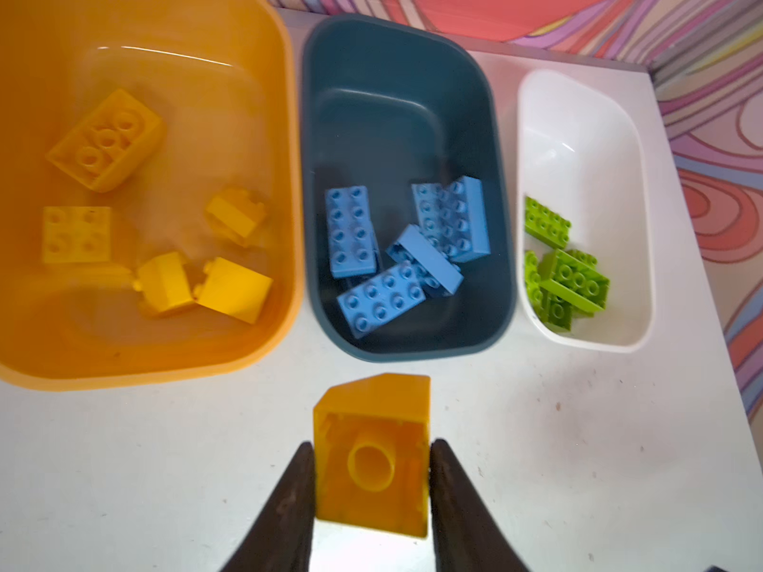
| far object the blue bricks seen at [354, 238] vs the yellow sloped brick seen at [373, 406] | The blue bricks |
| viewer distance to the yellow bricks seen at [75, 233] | 0.188m |
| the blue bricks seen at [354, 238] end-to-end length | 0.065m |
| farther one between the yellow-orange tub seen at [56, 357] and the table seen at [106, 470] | The table |
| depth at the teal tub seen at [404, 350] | 0.225m |
